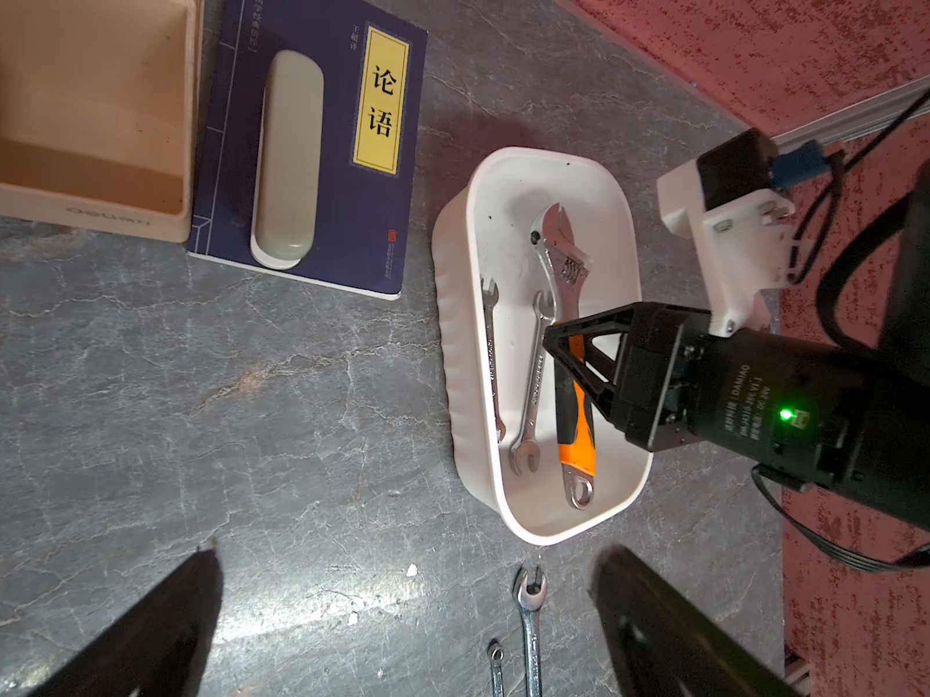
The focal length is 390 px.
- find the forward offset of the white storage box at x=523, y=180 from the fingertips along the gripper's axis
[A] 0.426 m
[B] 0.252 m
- [B] 0.252 m
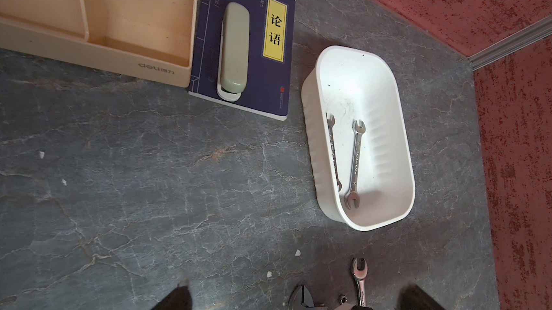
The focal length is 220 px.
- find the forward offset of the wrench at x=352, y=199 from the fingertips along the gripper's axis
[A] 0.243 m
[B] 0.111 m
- [A] 0.243 m
